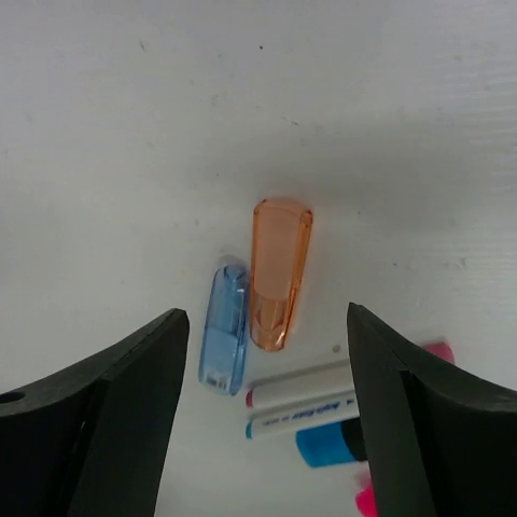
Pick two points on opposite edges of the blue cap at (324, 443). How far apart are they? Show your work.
True span ≈ 2.3 cm
Opposite edges: (320, 426), (329, 464)
Apparent span = √((329 − 320)² + (464 − 426)²) = 39 px
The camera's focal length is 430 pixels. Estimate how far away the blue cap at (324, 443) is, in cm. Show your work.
Depth = focal length × true span ÷ apparent span = 430 × 2.3 ÷ 39 = 25.4 cm
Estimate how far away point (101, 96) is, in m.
0.21
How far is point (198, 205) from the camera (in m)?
0.22
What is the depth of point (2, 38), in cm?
21.7
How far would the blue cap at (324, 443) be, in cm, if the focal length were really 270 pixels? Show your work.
Depth = focal length × true span ÷ apparent span = 270 × 2.3 ÷ 39 = 15.9 cm
